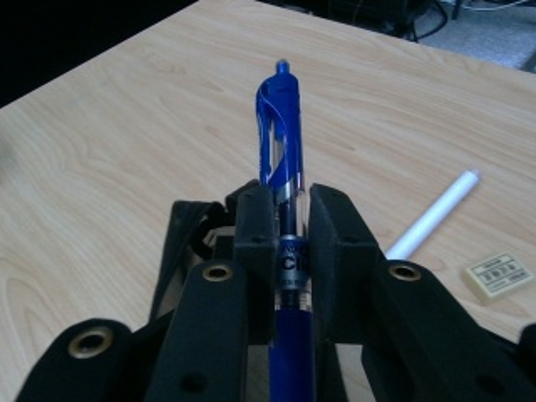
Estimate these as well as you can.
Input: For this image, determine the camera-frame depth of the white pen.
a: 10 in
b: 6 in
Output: a
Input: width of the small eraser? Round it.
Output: 1 in
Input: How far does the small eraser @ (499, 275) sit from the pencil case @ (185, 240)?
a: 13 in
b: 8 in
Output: b
